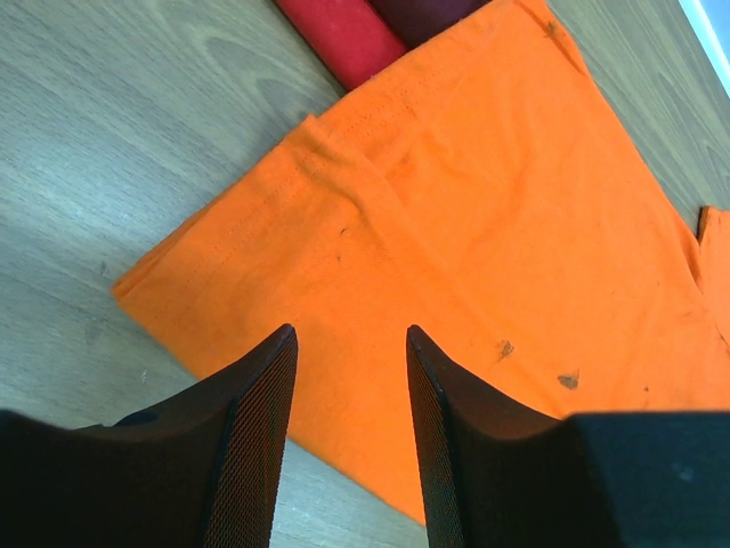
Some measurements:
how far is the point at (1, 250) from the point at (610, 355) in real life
around 0.378 meters
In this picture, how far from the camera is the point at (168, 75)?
around 0.186 meters
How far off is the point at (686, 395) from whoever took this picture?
around 0.406 meters
